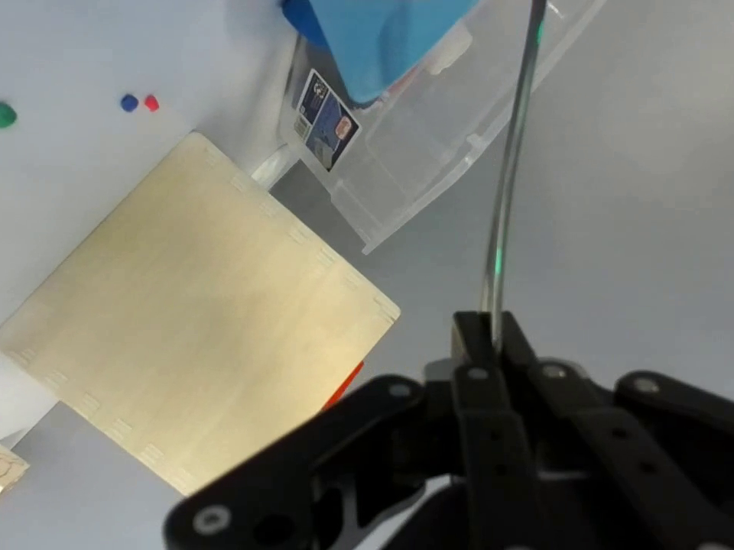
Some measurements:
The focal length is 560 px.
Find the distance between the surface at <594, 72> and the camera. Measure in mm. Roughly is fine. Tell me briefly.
Close to 684 millimetres.
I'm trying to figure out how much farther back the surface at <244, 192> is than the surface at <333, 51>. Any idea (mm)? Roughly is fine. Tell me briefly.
84 millimetres more distance.
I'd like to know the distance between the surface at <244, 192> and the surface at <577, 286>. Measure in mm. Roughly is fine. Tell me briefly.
About 479 millimetres, straight-line.
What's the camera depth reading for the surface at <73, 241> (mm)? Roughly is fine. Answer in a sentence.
I'd estimate 266 millimetres.
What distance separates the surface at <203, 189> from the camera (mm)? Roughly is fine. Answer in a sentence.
The camera is 284 millimetres from the surface at <203, 189>.
